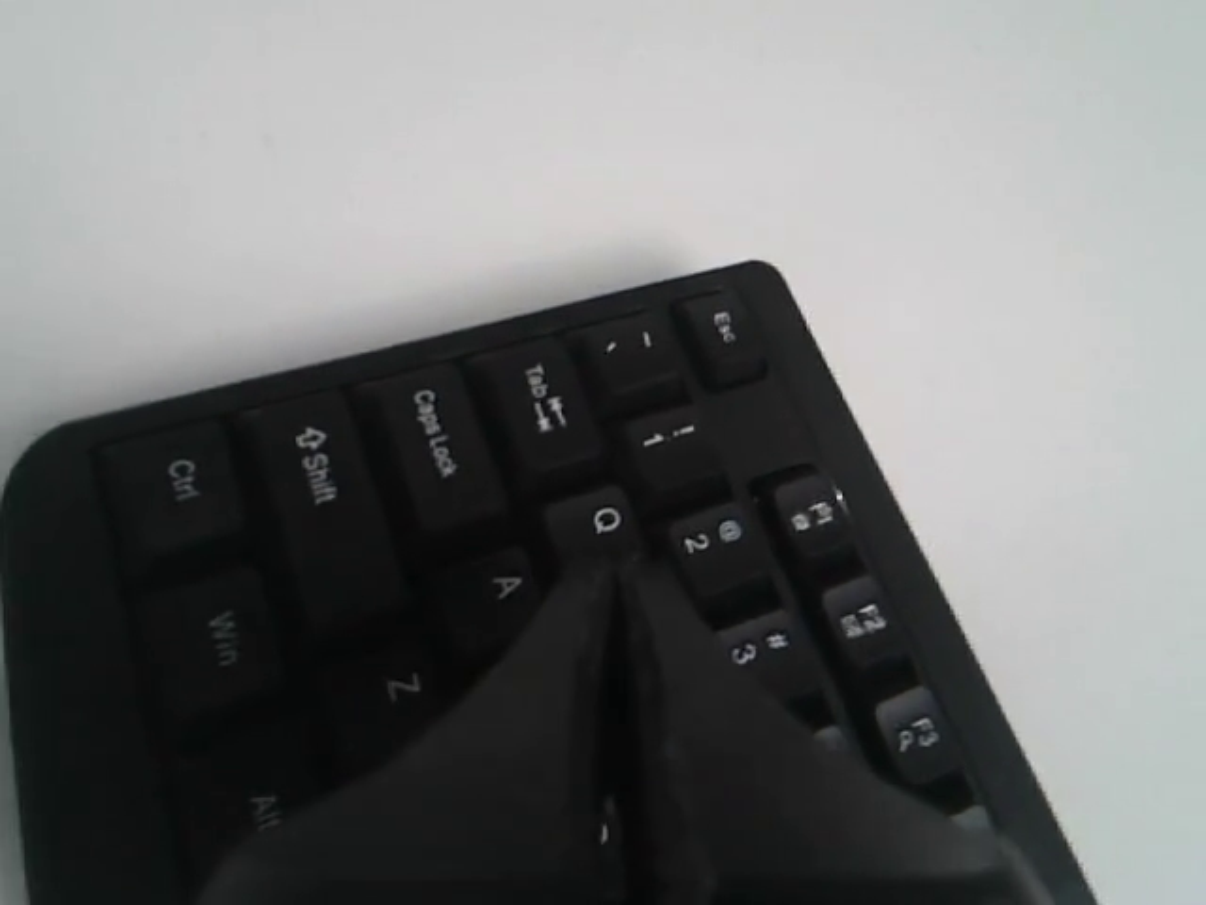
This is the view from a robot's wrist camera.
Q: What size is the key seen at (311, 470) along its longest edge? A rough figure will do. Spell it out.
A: Thirty-seven millimetres.
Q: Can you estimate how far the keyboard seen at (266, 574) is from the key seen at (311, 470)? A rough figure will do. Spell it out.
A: Seventeen millimetres.
